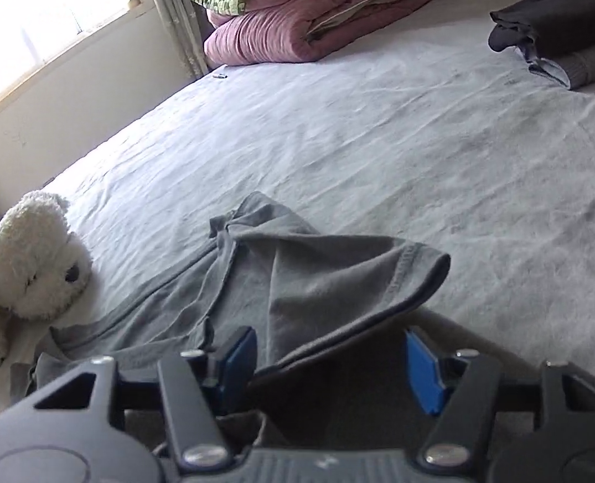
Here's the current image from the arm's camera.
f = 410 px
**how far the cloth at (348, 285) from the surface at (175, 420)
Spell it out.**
eleven centimetres

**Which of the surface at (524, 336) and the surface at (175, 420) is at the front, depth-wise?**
the surface at (175, 420)

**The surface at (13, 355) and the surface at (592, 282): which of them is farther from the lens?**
the surface at (13, 355)

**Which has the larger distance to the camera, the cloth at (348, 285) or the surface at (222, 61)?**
the surface at (222, 61)

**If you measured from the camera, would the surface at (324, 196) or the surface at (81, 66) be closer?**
the surface at (324, 196)

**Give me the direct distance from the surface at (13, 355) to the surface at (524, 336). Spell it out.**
forty-six centimetres

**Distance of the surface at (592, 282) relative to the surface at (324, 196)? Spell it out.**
twenty-one centimetres

